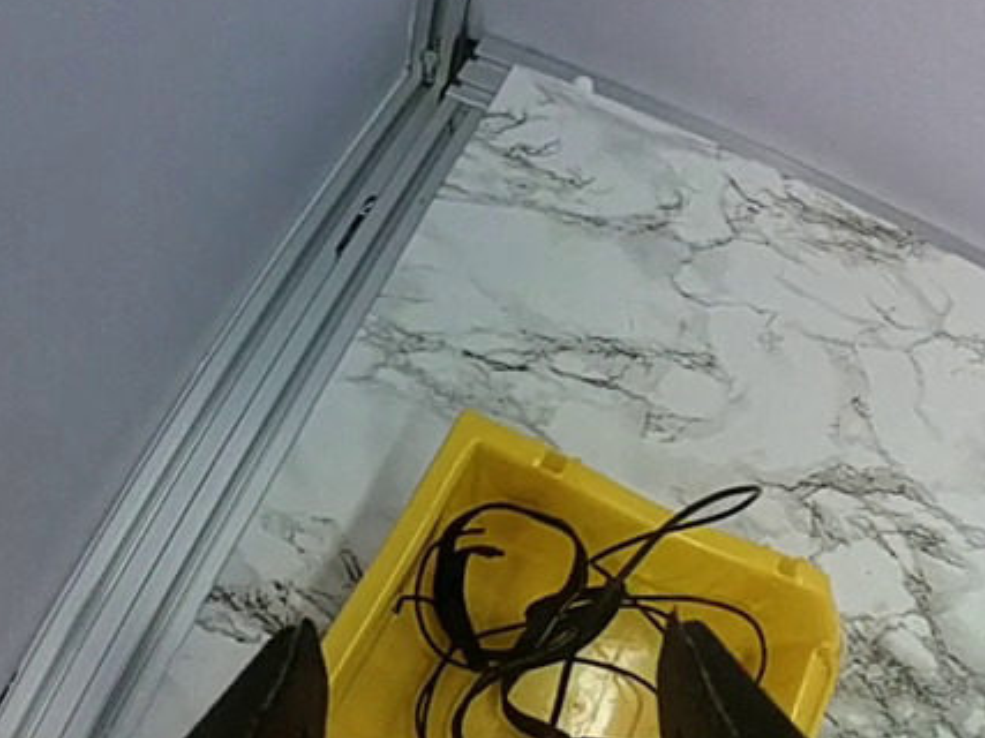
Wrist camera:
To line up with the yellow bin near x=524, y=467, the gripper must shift right.
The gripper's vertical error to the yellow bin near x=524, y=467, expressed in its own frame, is 77 mm down.
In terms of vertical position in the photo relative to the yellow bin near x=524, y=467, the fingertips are further down.
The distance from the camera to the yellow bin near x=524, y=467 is 245 mm.
